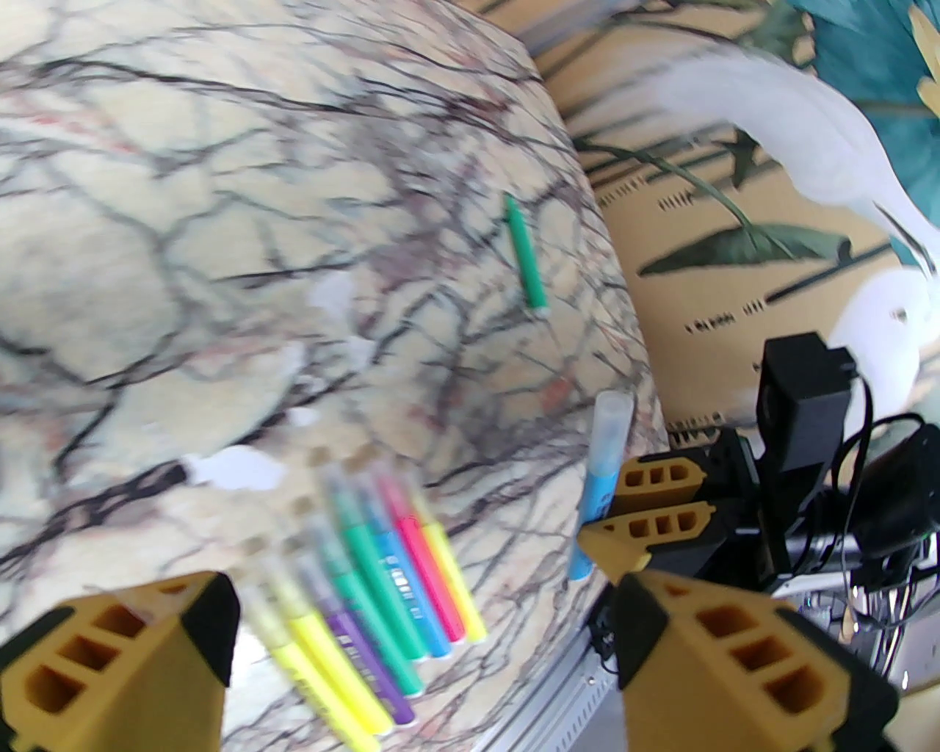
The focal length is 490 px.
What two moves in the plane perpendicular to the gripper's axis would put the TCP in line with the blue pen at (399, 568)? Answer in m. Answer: In the tool frame, pointing the fingers straight at the blue pen at (399, 568) calls for a shift of 0.005 metres to the left and 0.131 metres down.
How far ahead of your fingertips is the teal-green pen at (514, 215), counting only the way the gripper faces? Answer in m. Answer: Still 0.384 metres.
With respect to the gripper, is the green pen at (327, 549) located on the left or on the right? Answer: Should be left.
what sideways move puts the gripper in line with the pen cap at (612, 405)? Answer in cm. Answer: Approximately 8.1 centimetres to the right.
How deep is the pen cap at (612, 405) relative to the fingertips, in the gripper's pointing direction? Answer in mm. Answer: 89 millimetres forward.
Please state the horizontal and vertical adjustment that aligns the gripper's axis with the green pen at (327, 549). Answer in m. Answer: Go 0.039 metres to the left and 0.103 metres down.
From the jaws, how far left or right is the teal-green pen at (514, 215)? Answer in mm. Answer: Approximately 102 millimetres to the right.
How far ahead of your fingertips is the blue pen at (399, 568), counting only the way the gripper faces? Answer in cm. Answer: 11.0 centimetres in the pointing direction.
